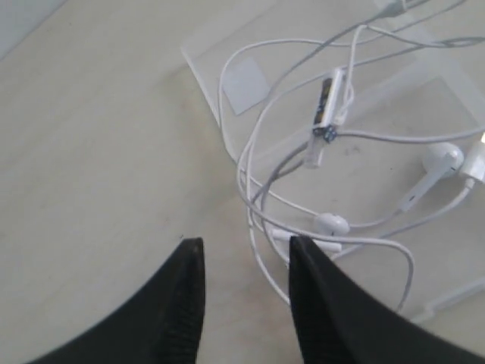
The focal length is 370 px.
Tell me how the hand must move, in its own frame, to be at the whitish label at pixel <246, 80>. right 0.2 centimetres, up 4.0 centimetres and forward 13.1 centimetres
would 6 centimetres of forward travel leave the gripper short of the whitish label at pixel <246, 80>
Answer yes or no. yes
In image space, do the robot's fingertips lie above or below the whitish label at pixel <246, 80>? below
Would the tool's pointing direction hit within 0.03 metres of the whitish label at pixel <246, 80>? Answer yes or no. no
